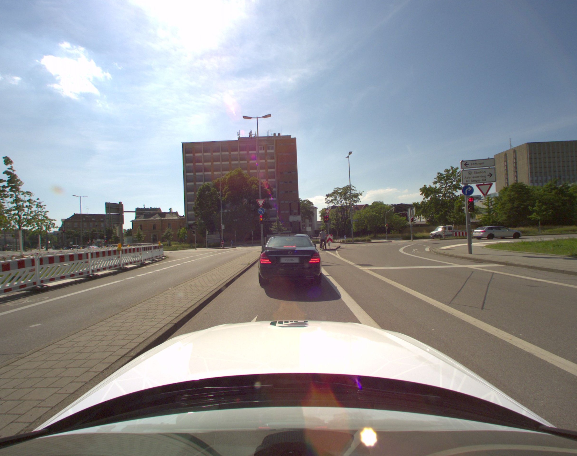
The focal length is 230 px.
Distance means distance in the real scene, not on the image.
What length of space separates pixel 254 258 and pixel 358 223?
4273 cm

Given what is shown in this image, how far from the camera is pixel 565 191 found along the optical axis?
199ft

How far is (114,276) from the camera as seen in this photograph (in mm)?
10039

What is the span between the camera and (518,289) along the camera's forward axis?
19.4 ft

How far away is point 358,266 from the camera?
34.0 ft

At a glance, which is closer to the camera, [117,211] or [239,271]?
[239,271]

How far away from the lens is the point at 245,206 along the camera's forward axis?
5789 cm

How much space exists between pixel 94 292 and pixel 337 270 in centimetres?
809

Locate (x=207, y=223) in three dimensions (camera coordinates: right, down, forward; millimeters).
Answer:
(-21372, -1072, 60925)

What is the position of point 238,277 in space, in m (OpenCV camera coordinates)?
(-1.77, 1.71, 8.01)

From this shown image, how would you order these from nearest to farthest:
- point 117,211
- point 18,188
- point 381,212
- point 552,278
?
1. point 552,278
2. point 18,188
3. point 117,211
4. point 381,212

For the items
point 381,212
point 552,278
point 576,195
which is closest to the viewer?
point 552,278

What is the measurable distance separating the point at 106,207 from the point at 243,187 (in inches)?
1419

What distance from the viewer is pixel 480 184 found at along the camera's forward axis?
42.4 feet

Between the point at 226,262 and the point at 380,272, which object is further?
the point at 226,262

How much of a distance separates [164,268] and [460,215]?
48.9 metres

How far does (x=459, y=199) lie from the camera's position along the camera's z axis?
1987 inches

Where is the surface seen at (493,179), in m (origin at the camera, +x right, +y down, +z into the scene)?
(11.12, -2.60, 12.83)

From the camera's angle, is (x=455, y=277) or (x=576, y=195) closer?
(x=455, y=277)

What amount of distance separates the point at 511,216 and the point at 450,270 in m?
64.4

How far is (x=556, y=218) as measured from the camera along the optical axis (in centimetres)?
5739

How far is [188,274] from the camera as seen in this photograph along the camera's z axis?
9322 mm

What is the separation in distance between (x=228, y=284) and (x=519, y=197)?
71481 millimetres
